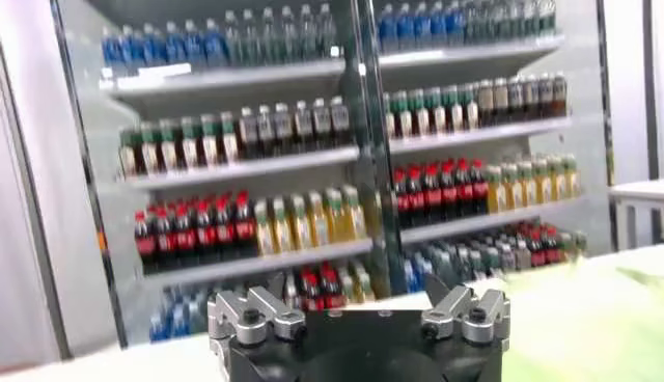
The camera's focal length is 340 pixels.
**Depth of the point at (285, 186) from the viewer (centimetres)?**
159.4 centimetres

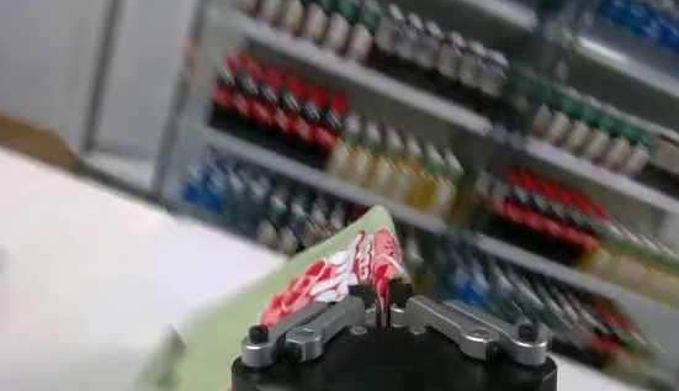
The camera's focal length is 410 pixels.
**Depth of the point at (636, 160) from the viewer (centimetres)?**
130.2 centimetres

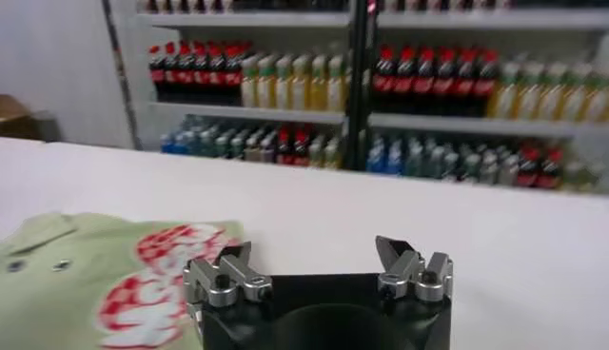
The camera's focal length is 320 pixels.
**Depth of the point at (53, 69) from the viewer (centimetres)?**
218.5 centimetres

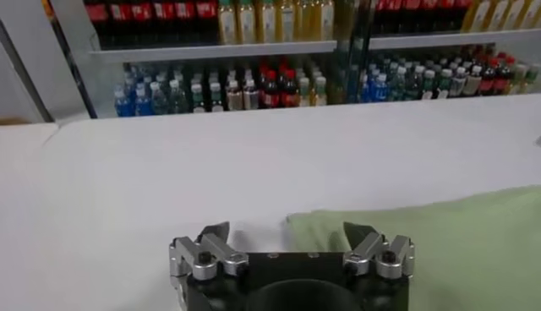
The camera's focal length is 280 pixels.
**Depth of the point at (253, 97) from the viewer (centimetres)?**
113.0 centimetres

